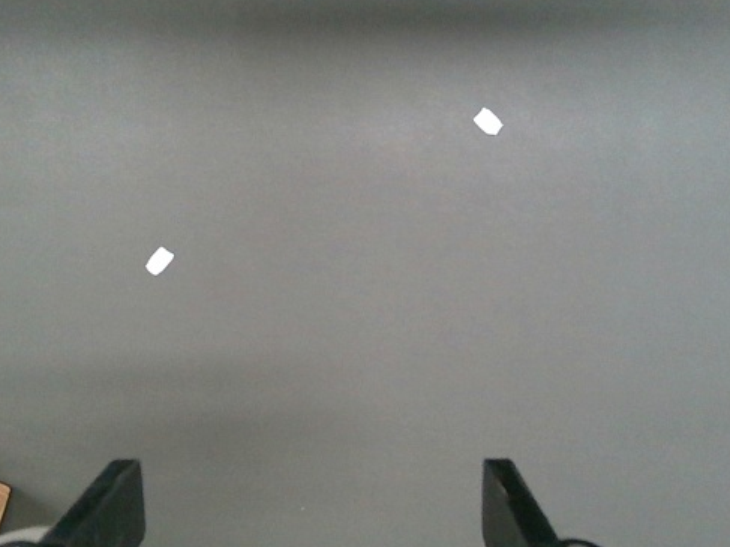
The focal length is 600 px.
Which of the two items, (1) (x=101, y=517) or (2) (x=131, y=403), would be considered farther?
(2) (x=131, y=403)

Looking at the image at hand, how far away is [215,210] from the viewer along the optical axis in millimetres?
575

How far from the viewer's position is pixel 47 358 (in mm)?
592

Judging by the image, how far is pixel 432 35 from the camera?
0.559 meters

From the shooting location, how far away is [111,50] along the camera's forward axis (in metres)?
0.548

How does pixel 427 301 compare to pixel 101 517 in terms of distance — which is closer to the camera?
pixel 101 517

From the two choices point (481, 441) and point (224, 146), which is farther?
point (481, 441)

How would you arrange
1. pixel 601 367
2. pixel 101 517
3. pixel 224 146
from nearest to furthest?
pixel 101 517 < pixel 224 146 < pixel 601 367

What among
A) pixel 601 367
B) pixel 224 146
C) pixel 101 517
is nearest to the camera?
pixel 101 517

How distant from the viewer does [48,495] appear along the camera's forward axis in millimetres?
622

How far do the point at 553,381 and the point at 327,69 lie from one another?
0.386 meters

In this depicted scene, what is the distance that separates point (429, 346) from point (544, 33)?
0.320 meters

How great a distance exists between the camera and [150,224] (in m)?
0.574

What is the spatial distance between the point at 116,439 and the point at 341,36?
1.523 ft

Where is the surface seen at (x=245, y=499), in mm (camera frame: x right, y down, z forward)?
(-126, 239, 626)

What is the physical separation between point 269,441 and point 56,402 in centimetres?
22.0

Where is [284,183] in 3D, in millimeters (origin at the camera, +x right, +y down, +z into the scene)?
(-79, -87, 574)

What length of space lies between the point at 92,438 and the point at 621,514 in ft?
1.847

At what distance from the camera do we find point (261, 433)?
61.5 centimetres

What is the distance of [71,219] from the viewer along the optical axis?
57.1 cm

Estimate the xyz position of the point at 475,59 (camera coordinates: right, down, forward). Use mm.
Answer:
(104, -203, 564)

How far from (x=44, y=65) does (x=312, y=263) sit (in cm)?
31.2

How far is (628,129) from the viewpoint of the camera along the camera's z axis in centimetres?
58.1
